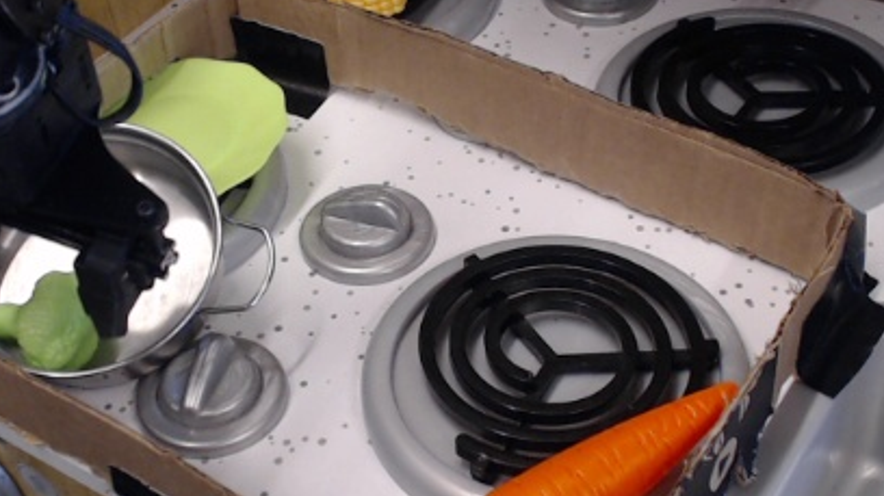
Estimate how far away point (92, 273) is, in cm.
39.3
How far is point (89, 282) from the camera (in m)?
0.399
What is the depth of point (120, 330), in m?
0.425
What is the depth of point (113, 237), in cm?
39.0
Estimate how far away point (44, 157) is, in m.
0.378
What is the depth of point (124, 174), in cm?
38.9
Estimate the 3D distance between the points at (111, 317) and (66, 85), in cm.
7.8
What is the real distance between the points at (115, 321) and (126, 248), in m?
0.036
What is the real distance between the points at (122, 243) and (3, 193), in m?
0.036
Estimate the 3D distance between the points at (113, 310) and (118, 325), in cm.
1.2
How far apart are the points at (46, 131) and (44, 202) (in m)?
0.021
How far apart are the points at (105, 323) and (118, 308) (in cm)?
1.7
